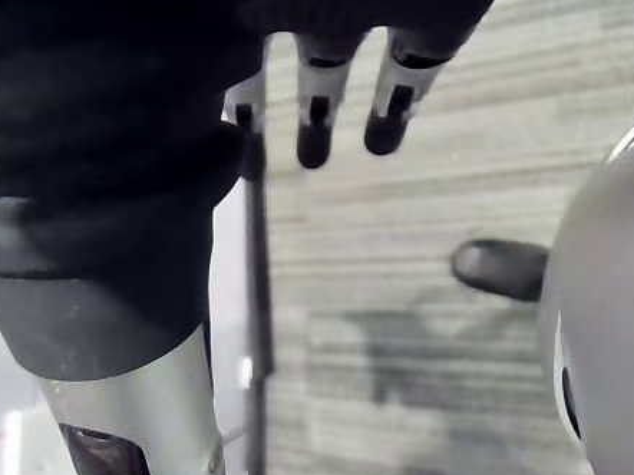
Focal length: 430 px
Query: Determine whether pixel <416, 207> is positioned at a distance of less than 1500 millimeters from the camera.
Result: Yes.
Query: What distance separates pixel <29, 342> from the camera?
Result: Approx. 61 millimeters.
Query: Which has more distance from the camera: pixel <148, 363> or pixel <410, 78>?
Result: Pixel <410, 78>.
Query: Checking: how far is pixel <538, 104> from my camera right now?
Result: Approx. 573 millimeters.
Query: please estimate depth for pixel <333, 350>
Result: Approx. 650 millimeters.
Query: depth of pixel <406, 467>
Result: Approx. 608 millimeters.
